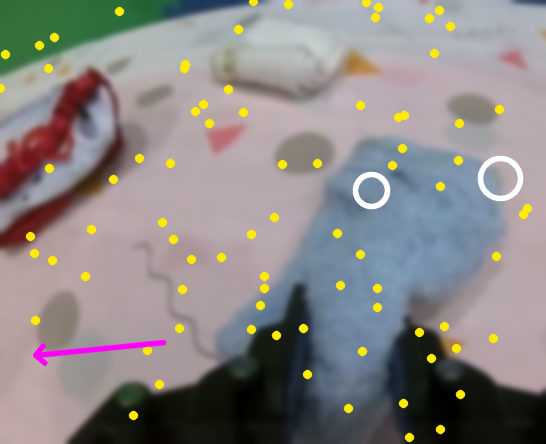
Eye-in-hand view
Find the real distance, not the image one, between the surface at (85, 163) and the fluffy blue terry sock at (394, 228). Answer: Around 171 millimeters, point to point.
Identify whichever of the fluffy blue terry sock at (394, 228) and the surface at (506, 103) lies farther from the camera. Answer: I think the surface at (506, 103).
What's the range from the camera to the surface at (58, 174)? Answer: I'd say 186 millimeters.
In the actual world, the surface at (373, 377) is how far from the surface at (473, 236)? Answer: Close to 50 millimeters.
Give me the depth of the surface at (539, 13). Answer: Roughly 263 millimeters from the viewpoint.
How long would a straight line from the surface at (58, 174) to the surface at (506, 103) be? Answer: It comes to 269 millimeters.
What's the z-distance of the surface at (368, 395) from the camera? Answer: Around 87 millimeters.
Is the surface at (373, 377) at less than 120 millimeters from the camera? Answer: yes
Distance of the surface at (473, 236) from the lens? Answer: Somewhere near 98 millimeters.
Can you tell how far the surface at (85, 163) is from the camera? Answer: I'd estimate 190 millimeters.
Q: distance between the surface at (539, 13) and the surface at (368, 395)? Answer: They're about 396 millimeters apart.
